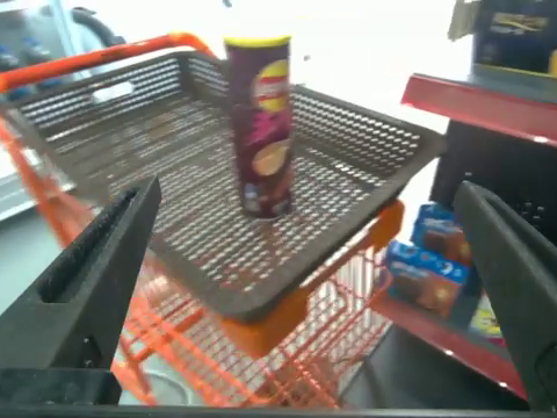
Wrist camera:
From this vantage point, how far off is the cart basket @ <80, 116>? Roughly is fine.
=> Approximately 57 cm
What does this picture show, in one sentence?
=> A gripper faces an orange shopping cart whose dark mesh basket holds a single tall can, with store shelves to the right.
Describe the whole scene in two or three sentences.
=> A tall, dark purple can with a yellow lid stands in a dark mesh basket on an orange shopping cart. To the right are dark shelves with red edges holding a few packaged goods, including some blue packs. The dark fingers of a gripper reach in from the left and right sides.
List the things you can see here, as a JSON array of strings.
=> ["orange shopping cart", "dark mesh basket", "purple can with a yellow lid", "dark shelves with red edges", "blue packages", "gripper fingers"]
